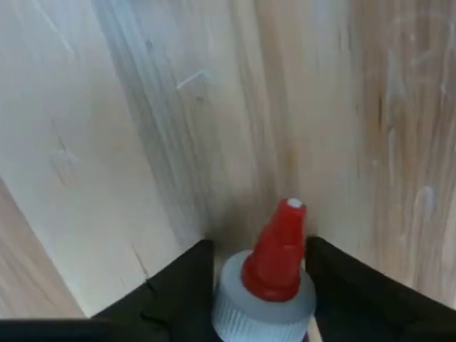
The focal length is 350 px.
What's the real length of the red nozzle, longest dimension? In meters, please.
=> 0.025 metres.
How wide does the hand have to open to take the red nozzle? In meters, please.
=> 0.012 metres.
